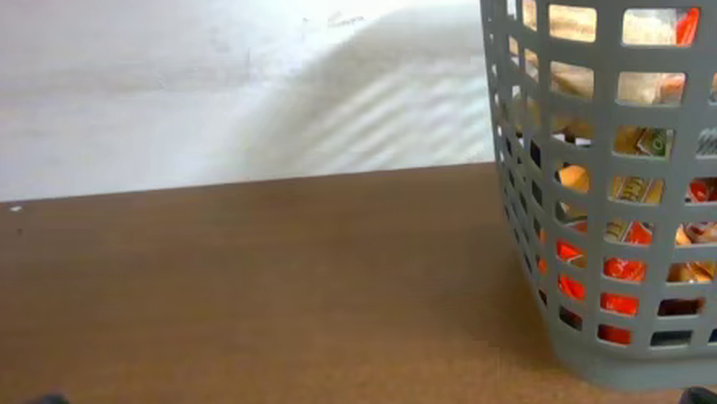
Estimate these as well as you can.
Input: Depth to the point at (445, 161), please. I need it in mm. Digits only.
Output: 622
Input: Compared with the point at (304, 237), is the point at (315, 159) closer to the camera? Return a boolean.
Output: False
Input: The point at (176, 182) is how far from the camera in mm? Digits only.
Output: 649
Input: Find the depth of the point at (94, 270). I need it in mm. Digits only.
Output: 502
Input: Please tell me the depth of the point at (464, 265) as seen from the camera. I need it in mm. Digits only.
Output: 433
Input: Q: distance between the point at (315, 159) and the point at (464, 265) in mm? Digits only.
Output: 260
